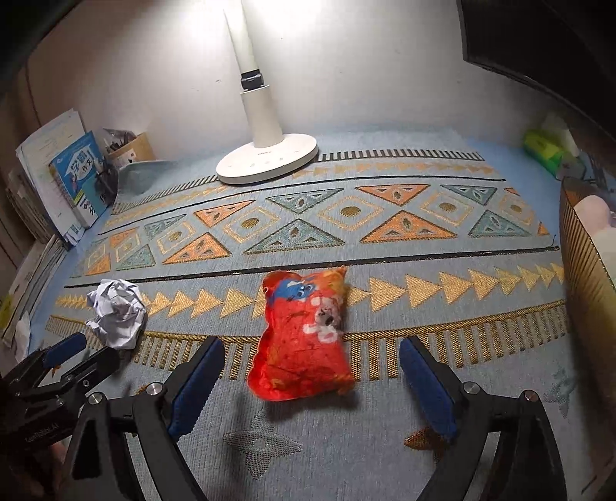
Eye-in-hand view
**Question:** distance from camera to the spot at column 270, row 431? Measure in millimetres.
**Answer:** 107 millimetres

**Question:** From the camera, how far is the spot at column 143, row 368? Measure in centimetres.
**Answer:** 14.1 centimetres

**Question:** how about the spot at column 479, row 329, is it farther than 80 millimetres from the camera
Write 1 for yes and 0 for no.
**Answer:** 1

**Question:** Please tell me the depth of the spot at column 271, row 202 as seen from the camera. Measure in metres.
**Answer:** 0.248 metres

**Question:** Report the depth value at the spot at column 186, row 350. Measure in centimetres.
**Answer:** 14.7 centimetres

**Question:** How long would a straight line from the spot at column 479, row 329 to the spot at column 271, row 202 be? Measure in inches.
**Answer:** 8.9 inches

